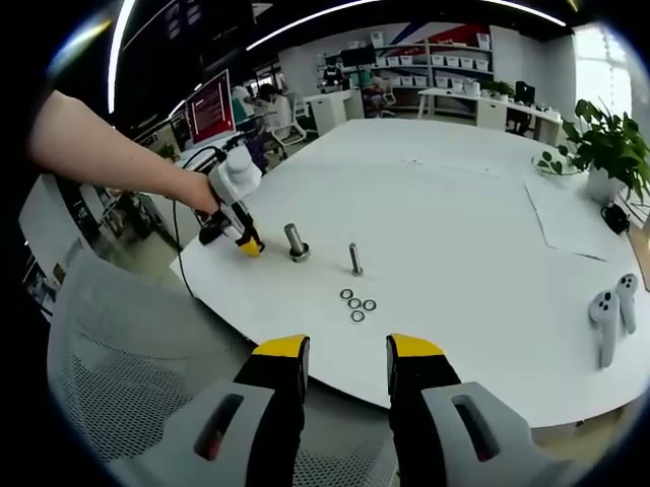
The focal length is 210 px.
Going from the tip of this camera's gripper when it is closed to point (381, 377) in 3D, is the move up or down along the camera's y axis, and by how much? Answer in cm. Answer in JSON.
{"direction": "down", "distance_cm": 9.9}

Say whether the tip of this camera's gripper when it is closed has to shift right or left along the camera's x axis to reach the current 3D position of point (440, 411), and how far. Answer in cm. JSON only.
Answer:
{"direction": "right", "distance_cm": 1.9}

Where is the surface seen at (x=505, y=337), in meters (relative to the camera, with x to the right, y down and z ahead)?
(0.214, 0.122, 0.194)

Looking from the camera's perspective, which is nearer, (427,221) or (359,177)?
(427,221)

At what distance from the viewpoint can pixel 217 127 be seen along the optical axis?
597 millimetres

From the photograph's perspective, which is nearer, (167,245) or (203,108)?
(203,108)

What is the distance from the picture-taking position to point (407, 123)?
909 millimetres

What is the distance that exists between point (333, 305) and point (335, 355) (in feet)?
0.240

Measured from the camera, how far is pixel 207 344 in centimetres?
27.7

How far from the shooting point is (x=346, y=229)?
403mm

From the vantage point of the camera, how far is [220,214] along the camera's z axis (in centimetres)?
30.4

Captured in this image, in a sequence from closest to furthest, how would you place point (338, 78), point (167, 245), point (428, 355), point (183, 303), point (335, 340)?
point (428, 355), point (335, 340), point (183, 303), point (167, 245), point (338, 78)

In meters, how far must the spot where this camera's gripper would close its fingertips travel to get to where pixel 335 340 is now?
0.143

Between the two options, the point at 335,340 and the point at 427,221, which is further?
the point at 427,221

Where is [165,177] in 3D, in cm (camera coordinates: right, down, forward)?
(-24.5, -9.3, 21.8)

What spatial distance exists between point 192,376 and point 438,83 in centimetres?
568.6

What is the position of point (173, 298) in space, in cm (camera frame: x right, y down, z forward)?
(-37.1, 12.6, 36.2)

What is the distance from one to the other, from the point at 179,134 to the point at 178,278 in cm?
501.4

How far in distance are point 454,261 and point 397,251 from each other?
9.5 cm

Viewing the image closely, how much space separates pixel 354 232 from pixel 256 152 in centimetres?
225.8

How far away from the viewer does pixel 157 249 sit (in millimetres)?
1963

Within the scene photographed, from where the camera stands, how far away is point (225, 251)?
1.421 feet

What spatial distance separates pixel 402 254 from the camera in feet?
1.096

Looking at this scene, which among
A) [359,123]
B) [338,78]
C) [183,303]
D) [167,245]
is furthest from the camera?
[338,78]

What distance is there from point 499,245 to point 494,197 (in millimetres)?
162

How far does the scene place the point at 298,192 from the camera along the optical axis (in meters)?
0.555

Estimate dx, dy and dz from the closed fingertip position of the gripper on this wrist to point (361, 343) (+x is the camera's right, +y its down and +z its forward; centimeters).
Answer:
(1.6, 6.9, 11.6)
